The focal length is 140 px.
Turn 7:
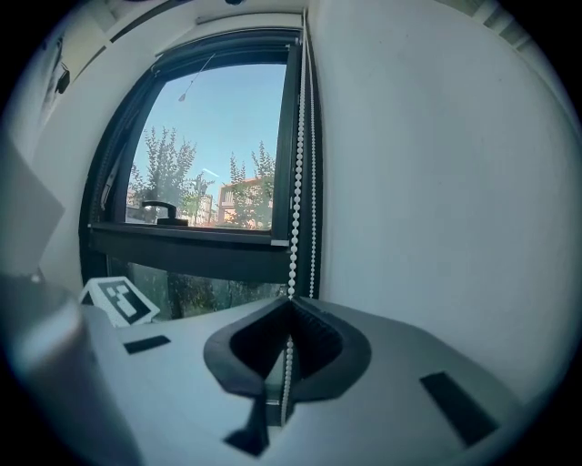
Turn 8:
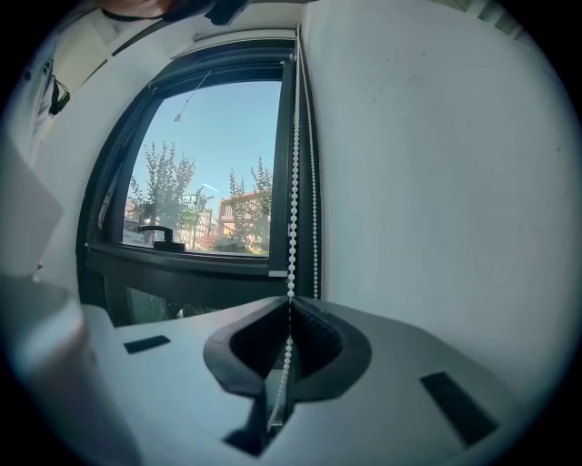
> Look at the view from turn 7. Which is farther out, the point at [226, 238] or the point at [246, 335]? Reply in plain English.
Ranking the point at [226, 238] and the point at [246, 335] by depth, the farther comes out as the point at [226, 238].
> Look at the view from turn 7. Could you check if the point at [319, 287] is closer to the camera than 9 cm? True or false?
False
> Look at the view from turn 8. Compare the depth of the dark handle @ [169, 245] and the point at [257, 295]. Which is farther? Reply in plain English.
Depth comparison of the dark handle @ [169, 245] and the point at [257, 295]: the farther is the dark handle @ [169, 245].
